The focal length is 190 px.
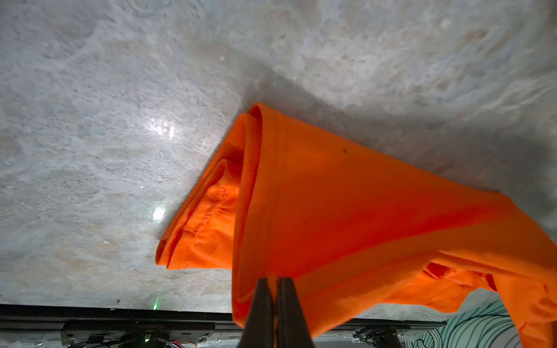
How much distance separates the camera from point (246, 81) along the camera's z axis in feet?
0.349

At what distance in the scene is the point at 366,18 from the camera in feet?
0.319

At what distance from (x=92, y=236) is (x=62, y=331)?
0.645ft

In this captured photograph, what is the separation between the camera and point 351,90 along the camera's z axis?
11.8cm

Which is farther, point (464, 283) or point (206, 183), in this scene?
point (464, 283)

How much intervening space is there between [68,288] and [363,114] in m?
0.320

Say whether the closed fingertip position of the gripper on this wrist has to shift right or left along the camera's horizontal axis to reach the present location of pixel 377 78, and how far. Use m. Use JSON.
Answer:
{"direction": "right", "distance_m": 0.061}

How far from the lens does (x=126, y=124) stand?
0.111m

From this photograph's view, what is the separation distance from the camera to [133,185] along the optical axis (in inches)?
5.36

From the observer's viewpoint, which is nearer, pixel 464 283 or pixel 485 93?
pixel 485 93

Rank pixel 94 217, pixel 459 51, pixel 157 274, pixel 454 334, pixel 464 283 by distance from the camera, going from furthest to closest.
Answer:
pixel 454 334
pixel 464 283
pixel 157 274
pixel 94 217
pixel 459 51

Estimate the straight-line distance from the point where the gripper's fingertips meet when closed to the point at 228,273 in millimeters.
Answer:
155

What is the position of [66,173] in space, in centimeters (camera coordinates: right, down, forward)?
(-13.2, -0.2, 12.3)

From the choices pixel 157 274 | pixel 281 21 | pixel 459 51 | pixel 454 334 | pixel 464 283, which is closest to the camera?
pixel 281 21

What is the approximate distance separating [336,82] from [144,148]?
12.2cm

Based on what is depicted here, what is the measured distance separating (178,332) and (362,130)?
0.360 meters

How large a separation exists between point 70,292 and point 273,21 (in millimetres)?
308

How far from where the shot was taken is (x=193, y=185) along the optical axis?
14.3cm

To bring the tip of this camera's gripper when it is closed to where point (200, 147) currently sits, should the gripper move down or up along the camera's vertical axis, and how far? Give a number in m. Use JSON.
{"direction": "up", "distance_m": 0.068}

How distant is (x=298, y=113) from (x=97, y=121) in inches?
4.49

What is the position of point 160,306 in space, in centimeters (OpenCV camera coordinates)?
(-15.2, 16.2, 26.0)

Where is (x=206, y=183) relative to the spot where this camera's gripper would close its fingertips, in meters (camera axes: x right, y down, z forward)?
(-0.049, -0.046, 0.043)

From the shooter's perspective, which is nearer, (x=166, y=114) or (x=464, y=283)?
(x=166, y=114)

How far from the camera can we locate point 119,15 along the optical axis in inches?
3.28

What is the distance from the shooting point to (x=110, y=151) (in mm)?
119

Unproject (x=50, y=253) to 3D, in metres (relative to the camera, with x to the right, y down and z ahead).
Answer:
(-0.193, 0.061, 0.167)

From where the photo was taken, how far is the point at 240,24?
0.091m
